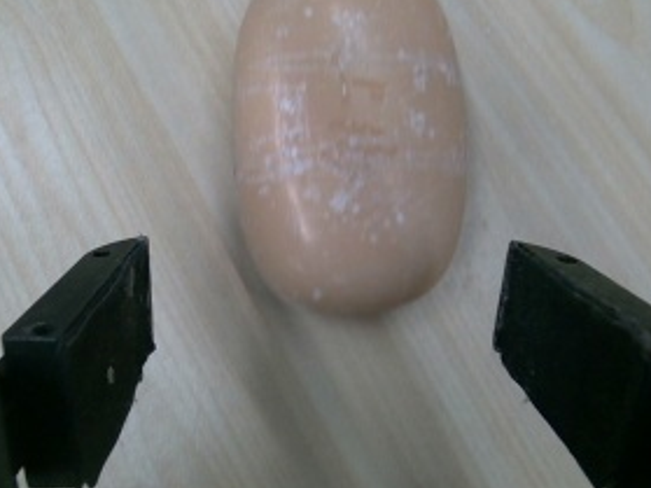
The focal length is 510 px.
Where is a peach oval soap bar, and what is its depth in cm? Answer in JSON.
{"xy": [348, 108], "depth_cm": 12.0}
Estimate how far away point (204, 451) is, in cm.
13.8
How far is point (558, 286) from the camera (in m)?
0.078
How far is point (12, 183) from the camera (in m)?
0.141
